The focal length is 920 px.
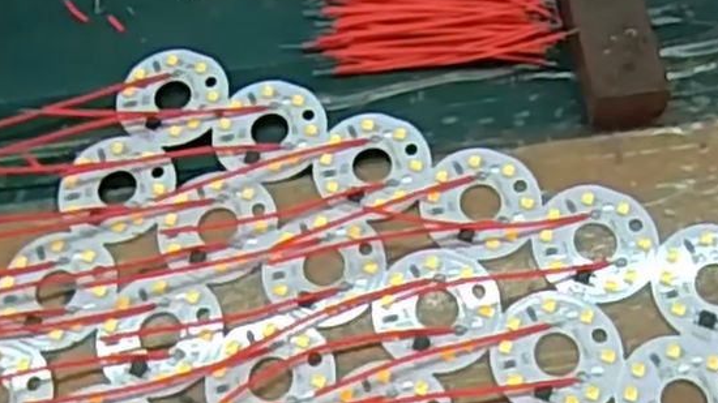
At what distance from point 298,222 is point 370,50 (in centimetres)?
5.7

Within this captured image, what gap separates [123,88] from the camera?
0.265 m

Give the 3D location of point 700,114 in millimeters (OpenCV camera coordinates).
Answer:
(94, -24, 248)

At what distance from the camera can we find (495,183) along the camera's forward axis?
9.44 inches

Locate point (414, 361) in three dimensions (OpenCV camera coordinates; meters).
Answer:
(0.013, 0.038, 0.223)

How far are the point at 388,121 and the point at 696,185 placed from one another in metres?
0.083

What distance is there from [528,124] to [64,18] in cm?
14.3

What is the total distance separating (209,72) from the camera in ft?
0.869

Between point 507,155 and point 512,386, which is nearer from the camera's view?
point 512,386

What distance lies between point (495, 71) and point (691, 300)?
0.274 feet

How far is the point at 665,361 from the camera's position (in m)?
0.216

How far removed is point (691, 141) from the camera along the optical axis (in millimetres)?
240

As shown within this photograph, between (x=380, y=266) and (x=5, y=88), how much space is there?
0.126 m

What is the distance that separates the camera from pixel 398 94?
0.259 metres

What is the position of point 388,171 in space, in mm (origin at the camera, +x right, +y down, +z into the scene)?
(8, -8, 245)

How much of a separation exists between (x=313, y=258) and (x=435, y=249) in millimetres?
31

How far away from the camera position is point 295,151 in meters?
0.251

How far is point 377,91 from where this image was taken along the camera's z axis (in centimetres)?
26.0

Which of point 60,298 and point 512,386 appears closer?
point 512,386

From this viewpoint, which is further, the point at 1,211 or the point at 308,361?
the point at 1,211

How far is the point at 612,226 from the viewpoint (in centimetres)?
23.1
